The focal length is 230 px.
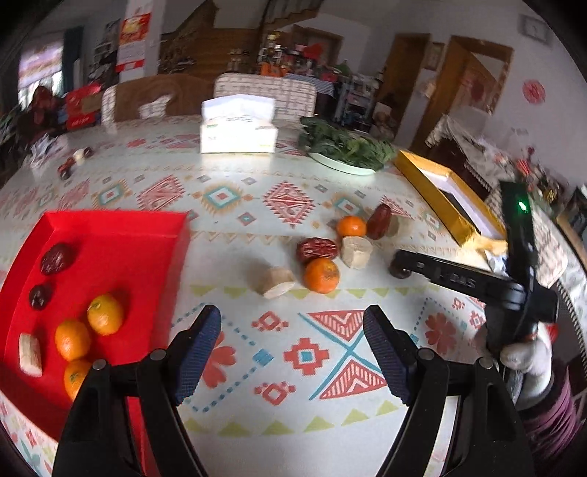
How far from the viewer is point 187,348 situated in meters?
0.075

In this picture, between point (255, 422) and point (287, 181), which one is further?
point (287, 181)

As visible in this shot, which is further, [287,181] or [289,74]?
[289,74]

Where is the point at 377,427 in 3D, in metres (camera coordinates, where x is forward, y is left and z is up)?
(0.130, -0.069, -0.146)

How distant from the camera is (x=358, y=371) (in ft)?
0.541

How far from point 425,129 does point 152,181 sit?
2933 millimetres

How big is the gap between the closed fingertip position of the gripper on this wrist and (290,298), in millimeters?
75

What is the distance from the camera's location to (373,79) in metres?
2.873

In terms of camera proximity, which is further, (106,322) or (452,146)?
(452,146)

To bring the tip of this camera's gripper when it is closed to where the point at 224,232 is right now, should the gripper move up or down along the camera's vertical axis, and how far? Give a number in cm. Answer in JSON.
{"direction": "up", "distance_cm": 5.2}

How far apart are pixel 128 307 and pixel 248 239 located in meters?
0.146

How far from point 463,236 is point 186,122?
694 millimetres

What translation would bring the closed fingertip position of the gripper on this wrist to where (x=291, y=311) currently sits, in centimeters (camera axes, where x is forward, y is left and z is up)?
(6.6, 0.0, -2.2)

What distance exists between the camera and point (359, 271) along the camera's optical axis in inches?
9.66

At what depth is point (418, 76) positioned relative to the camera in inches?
80.42

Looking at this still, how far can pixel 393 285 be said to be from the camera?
23.9 cm

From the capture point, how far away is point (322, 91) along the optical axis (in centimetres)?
231.7

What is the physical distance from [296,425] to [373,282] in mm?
167

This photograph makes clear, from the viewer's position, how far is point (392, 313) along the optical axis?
0.213 meters

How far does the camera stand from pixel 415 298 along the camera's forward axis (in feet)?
0.761

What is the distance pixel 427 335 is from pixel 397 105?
12.173 ft

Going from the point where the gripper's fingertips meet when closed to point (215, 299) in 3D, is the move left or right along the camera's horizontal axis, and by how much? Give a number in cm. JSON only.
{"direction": "left", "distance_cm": 6.8}

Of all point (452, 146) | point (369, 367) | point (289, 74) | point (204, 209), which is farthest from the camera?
point (289, 74)

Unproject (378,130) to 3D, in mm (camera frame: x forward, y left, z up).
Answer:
(3012, -1352, 1841)

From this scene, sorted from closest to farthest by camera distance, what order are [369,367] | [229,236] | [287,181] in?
[369,367]
[229,236]
[287,181]

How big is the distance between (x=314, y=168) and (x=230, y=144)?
16.0 centimetres

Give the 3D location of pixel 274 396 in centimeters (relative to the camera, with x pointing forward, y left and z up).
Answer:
(14.2, 1.3, -11.1)
